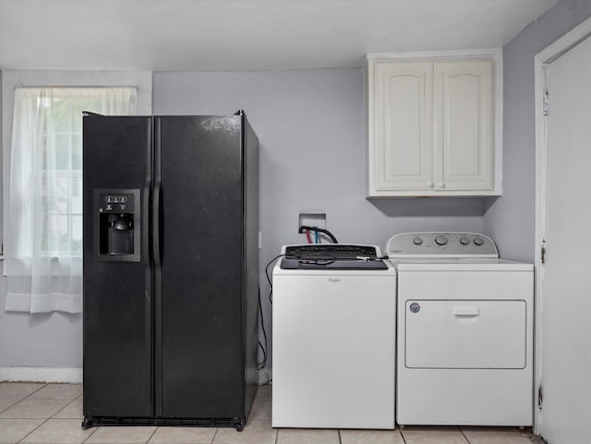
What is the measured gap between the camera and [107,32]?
2.62 meters

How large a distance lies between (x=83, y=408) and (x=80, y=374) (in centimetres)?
84

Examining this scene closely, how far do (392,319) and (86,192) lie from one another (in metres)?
1.82

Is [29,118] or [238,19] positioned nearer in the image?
[238,19]

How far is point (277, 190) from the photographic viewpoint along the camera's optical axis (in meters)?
3.27

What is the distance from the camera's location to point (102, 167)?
250cm

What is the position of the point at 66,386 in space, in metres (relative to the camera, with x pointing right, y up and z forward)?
(-1.62, -1.16, 3.20)

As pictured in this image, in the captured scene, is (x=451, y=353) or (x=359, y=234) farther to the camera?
(x=359, y=234)

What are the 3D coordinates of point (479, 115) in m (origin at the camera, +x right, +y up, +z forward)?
(1.16, 0.67, 2.84)

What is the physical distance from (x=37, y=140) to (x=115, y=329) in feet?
5.29

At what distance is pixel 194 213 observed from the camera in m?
2.49

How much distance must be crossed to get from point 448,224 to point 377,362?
1.25m

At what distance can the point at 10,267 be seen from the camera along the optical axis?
327 cm

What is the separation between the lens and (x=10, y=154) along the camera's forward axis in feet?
10.8

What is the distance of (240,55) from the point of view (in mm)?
2980

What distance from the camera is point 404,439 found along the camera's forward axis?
7.82ft

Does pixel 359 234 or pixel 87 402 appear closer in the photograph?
pixel 87 402

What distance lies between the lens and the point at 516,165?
103 inches

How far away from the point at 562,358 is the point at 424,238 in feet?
3.70

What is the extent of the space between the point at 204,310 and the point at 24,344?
5.69 ft

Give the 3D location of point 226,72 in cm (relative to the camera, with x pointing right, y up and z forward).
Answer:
(-50, 109, 329)
